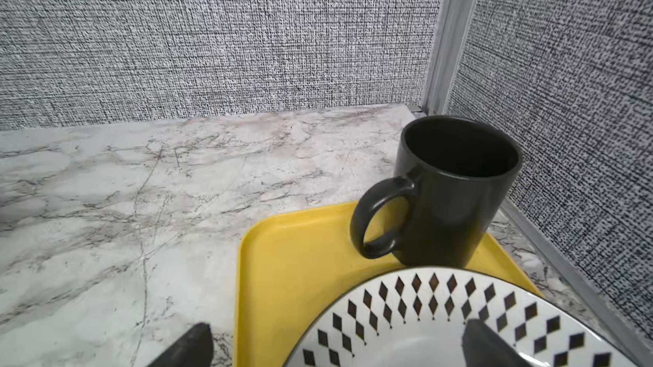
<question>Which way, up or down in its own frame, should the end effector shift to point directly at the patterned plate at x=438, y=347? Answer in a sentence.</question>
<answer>To aim directly at the patterned plate at x=438, y=347, the end effector must shift, in its own frame, down.</answer>
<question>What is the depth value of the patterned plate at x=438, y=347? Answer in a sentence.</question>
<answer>The depth of the patterned plate is 16.9 centimetres.</answer>
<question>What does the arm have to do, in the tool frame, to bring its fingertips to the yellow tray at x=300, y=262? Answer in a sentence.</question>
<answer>Measured from the fingertips in the tool frame, the yellow tray at x=300, y=262 lies 3.2 centimetres to the left, 6.2 centimetres down and 11.2 centimetres forward.</answer>
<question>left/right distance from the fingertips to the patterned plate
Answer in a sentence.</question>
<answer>The lateral shift required before the jaws line up with the patterned plate is 6.7 centimetres to the right.</answer>
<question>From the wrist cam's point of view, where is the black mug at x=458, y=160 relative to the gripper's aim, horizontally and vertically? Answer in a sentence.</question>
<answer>Aiming the tool tip at the black mug without moving forward requires 11.0 centimetres to the right and 0.8 centimetres up.</answer>
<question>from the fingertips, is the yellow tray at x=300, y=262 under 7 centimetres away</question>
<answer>no</answer>
